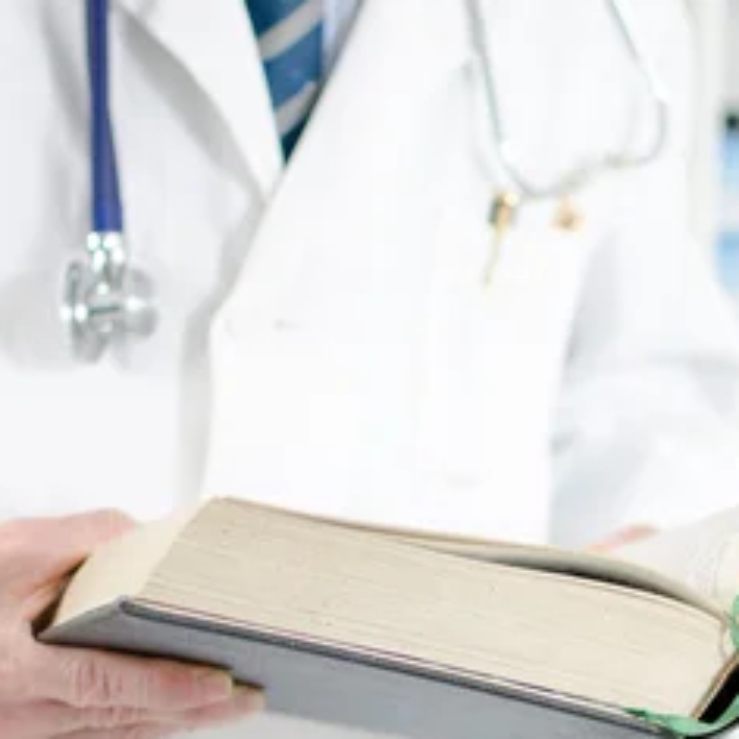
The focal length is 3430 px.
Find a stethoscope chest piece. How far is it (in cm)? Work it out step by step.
Position in the image: (104, 295)
Endpoints: (98, 358), (108, 233)
Size in pixels = √((108 − 98)² + (358 − 233)²) = 125 px
Actual size ≈ 5.1 cm
Depth = focal length × actual size ÷ size in pixels = 3430 × 5.1 ÷ 125 = 139.9 cm
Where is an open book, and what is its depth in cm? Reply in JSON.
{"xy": [605, 605], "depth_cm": 112.3}
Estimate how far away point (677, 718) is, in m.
1.113
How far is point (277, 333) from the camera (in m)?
1.408
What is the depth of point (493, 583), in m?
1.114
